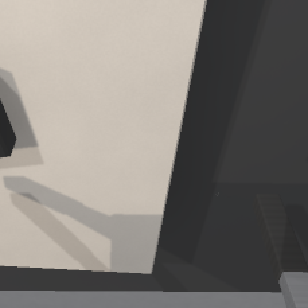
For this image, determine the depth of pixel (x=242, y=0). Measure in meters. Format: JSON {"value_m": 0.155}
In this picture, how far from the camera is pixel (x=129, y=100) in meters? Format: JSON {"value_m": 0.134}
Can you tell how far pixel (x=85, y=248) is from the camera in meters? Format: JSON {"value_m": 0.185}
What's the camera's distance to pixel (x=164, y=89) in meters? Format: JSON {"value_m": 0.133}
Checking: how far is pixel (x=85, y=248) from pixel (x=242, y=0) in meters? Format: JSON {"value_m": 0.127}
